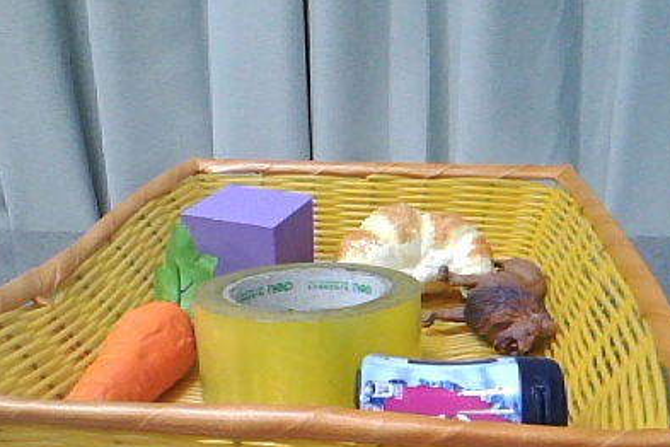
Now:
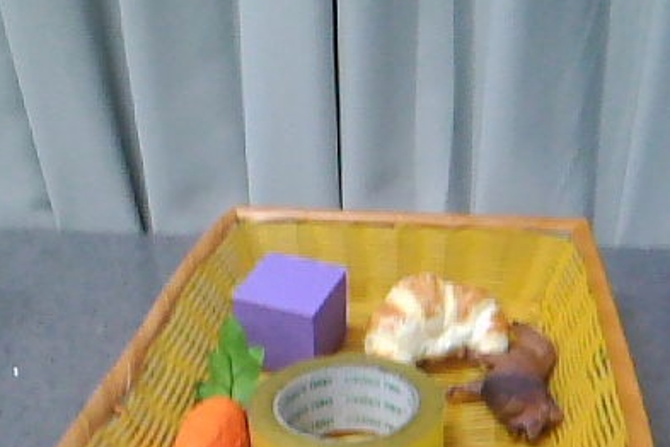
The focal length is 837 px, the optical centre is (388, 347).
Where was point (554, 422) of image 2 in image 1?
[549, 332]
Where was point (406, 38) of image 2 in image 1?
[379, 17]
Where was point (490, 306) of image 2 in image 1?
[471, 231]
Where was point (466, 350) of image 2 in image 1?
[446, 273]
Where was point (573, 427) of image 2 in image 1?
[570, 329]
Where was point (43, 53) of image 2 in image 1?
[3, 34]
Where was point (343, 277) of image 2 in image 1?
[309, 204]
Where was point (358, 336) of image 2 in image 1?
hidden
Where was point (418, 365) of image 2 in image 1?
hidden
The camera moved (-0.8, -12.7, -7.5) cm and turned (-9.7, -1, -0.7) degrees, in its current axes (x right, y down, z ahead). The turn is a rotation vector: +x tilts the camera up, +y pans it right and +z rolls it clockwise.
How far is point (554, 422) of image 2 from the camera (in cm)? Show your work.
Match in image 1: (549, 332)
Lens distortion: small
Without the rotation = (549, 332) rotated by (9.7, 1, 0.7) degrees = (568, 190)
Shift in y = 190 - 422 = -232 px
Pixels from centre = 190 - 347 = -157 px
Depth = (focal length * move down - pixels from centre * move ahead) / shift = (837 * (-12.7) - (-157) * (-7.5)) / (-232) = (-10629.9 - 1177.5) / (-232) = -11807.4 / (-232) = 50.9 cm
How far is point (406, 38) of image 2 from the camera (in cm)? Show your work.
Match in image 1: (379, 17)
Lens distortion: small
Without the rotation = (379, 17) rotated by (9.7, 1, 0.7) degrees = (399, -160)
Shift in y = -160 - 38 = -198 px
Pixels from centre = -160 - 347 = -507 px
Depth = (focal length * move down - pixels from centre * move ahead) / shift = (837 * (-12.7) - (-507) * (-7.5)) / (-198) = (-10629.9 - 3802.5) / (-198) = -14432.4 / (-198) = 72.9 cm
